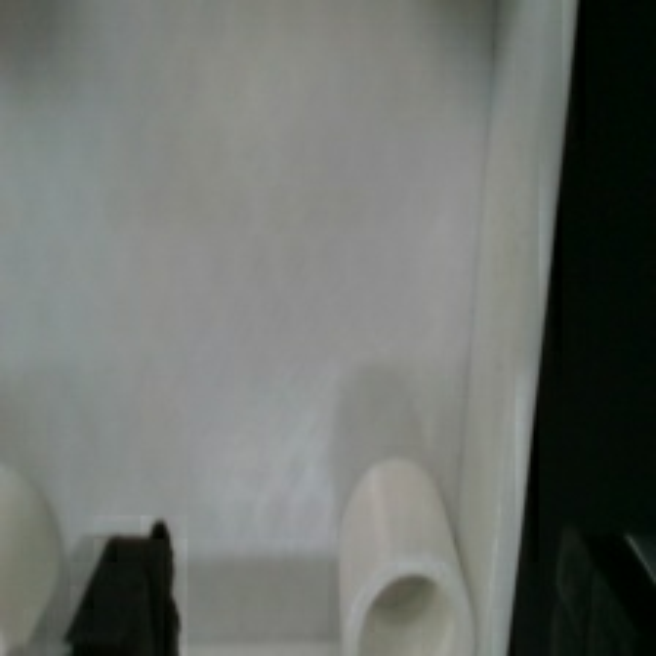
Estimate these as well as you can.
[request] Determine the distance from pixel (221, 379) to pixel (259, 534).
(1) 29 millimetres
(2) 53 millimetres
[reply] (1) 29 millimetres
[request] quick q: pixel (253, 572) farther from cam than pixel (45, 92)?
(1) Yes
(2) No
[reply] (1) Yes
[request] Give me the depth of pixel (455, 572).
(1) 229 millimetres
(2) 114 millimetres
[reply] (2) 114 millimetres
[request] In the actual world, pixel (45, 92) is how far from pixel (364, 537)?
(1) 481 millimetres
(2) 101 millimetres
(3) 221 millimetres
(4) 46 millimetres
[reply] (2) 101 millimetres
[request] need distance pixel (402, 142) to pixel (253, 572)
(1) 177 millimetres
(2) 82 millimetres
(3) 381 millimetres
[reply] (2) 82 millimetres
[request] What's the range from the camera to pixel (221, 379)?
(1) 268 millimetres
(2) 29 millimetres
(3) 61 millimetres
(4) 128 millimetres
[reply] (4) 128 millimetres
